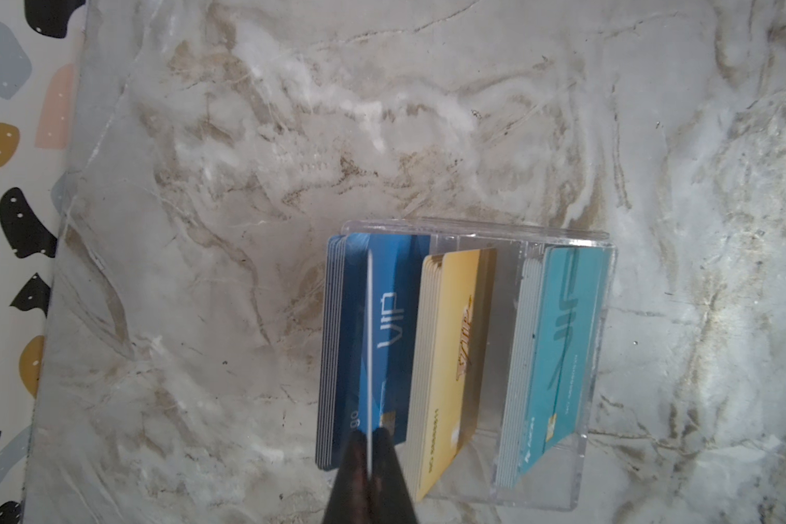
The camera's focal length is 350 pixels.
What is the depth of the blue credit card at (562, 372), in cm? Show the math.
Actual span ~ 8.5 cm
Edge pixels: (553, 445), (578, 247)
Span in pixels = sqrt((578 - 553)**2 + (445 - 247)**2) = 200 px
Depth = focal length * actual span / span in pixels = 350 * 8.5 / 200 = 14.9 cm
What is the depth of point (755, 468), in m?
0.165
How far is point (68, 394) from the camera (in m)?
0.255
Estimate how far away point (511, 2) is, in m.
0.167
